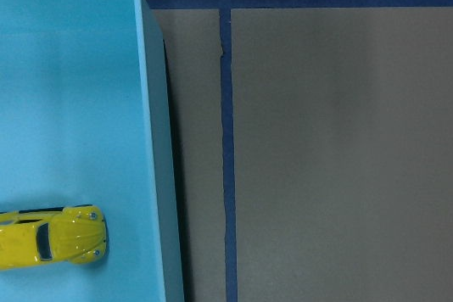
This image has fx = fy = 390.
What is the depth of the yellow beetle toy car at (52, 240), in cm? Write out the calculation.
Physical size ≈ 4.4 cm
Opposite edges: (50, 210), (54, 262)
Size in pixels = √((54 − 50)² + (262 − 210)²) = 52 px
Depth = focal length × physical size / size in pixels = 390 × 4.4 / 52 = 33.0 cm
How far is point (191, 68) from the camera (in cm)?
34.6
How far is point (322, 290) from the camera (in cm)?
35.7
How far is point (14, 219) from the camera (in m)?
0.324
